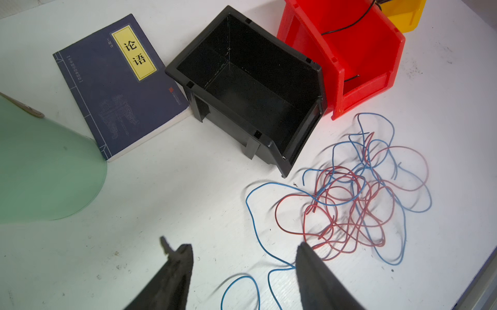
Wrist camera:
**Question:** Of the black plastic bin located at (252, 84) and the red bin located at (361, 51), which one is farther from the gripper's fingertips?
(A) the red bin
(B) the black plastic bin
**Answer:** A

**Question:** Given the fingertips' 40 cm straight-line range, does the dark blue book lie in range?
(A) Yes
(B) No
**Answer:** A

